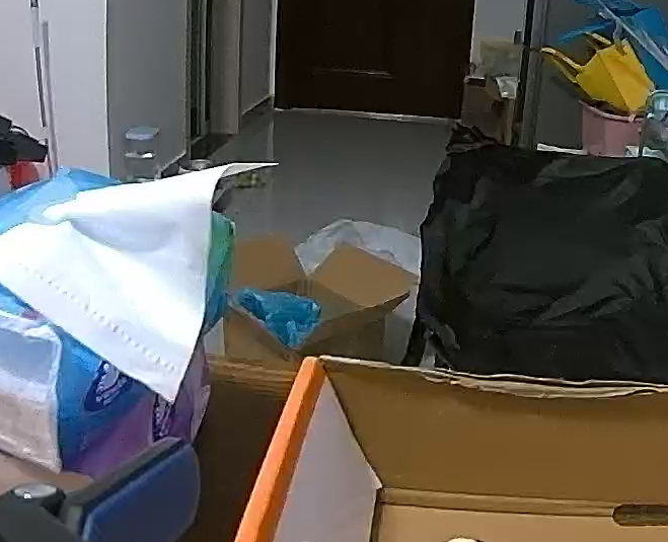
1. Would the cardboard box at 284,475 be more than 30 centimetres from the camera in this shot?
No.
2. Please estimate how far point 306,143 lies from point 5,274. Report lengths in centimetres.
370.1 centimetres.
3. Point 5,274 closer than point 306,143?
Yes.
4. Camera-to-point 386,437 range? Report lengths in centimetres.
30.8 centimetres.
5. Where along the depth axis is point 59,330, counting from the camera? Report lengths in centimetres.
23.1 centimetres.
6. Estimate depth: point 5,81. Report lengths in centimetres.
248.8 centimetres.
